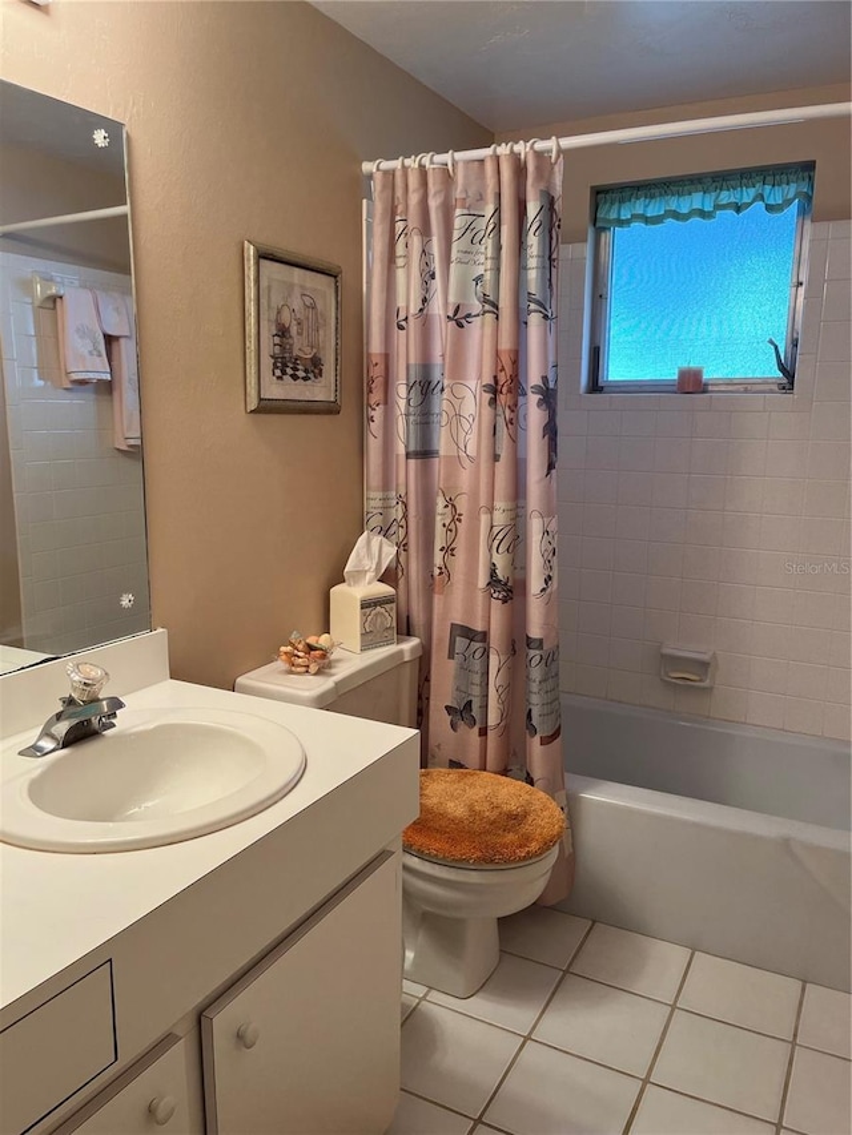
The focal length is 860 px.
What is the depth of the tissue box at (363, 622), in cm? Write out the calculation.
Endpoints: (358, 585), (358, 654)
True span ≈ 17.2 cm
Span in pixels = 654 - 585 = 69 px
Distance = focal length × true span / span in pixels = 860 × 17.2 / 69 = 214.4 cm
